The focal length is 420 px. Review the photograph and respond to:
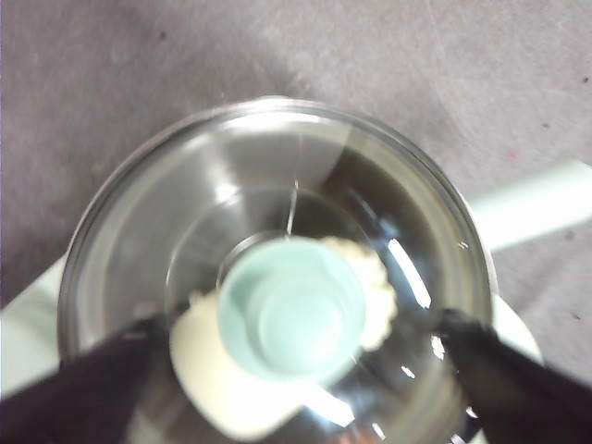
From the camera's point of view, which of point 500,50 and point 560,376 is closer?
point 560,376

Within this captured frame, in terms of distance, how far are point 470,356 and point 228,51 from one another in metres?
0.27

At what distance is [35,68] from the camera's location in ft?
0.94

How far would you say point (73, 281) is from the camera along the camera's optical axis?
14.6 centimetres

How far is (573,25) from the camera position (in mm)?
337

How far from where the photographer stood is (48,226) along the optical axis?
281mm

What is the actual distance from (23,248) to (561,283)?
15.12 inches

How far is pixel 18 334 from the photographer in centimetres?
19.4

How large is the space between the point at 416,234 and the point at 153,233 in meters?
0.11

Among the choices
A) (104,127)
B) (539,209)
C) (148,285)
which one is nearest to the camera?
(148,285)

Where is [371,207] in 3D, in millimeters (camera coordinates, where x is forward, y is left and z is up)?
(184, -30, 6)

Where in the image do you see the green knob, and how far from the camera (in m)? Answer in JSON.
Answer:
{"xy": [291, 319], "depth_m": 0.111}

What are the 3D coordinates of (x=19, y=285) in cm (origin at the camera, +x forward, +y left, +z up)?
(27.7, 18.6, -4.1)

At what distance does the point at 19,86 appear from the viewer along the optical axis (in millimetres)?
285

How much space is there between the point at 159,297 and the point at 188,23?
213 millimetres

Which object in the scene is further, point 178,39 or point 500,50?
point 500,50

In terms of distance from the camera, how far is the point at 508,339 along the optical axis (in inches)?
9.75

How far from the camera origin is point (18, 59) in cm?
28.6
